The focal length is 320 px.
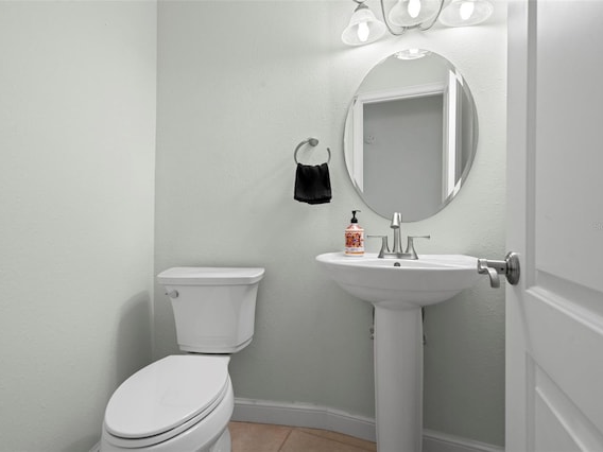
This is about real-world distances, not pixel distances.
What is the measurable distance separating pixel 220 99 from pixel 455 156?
3.81ft

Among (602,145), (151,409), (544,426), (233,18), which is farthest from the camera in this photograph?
(233,18)

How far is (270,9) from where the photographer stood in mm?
1576

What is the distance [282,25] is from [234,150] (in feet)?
2.11

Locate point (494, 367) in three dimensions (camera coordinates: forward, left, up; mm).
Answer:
(1286, -758, -558)

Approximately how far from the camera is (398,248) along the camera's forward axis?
134 cm

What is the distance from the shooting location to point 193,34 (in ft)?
5.49

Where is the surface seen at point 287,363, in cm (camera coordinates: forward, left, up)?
(157, 7, -67)

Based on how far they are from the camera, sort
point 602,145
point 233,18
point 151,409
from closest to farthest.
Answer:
point 602,145 → point 151,409 → point 233,18

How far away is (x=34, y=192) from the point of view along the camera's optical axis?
1059 mm

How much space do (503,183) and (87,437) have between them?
1.92 metres

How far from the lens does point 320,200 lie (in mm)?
1426

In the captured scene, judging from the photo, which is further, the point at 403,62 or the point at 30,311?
the point at 403,62

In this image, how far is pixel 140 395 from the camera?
976 mm

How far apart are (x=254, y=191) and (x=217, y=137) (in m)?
0.35

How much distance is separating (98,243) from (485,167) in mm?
1627

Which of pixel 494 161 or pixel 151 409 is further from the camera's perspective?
pixel 494 161

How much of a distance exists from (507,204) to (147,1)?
75.6 inches

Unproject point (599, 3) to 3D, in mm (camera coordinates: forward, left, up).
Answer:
(365, -330, 247)

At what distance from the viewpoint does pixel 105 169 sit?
1.35 meters

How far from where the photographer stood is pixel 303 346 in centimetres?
155

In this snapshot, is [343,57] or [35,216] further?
[343,57]

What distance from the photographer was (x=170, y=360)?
1.22 metres
